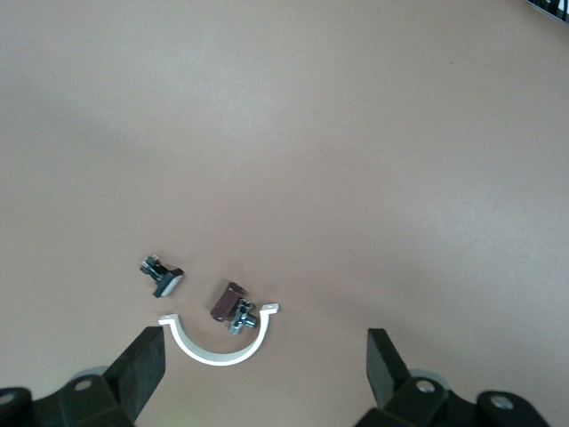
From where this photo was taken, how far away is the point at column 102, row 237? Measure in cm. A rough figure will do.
57 cm
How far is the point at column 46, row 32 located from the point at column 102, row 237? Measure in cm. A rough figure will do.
33 cm
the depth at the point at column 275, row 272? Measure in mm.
563 mm
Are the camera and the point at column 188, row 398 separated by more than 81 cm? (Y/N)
N
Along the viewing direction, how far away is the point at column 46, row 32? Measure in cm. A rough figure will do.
53 cm
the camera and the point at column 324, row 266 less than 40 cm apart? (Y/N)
N
